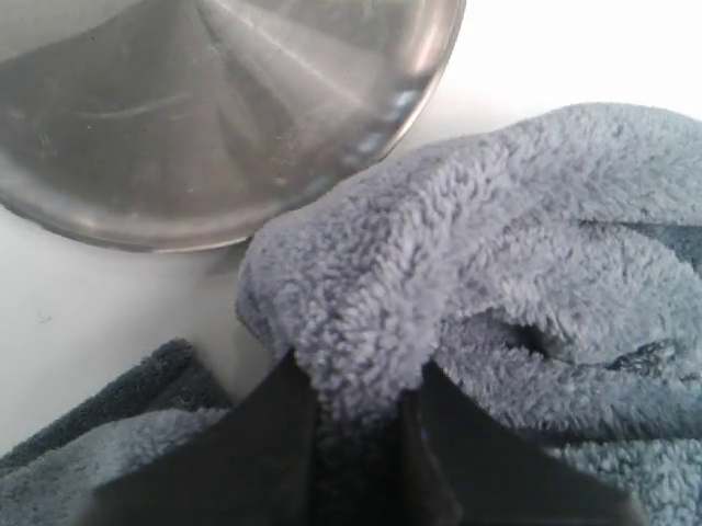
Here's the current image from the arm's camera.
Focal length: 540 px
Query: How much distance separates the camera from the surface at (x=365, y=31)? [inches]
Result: 9.5in, roughly.
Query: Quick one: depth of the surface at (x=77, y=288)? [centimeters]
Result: That's 24.3cm.
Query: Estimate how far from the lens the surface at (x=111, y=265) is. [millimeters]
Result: I'd say 243mm.
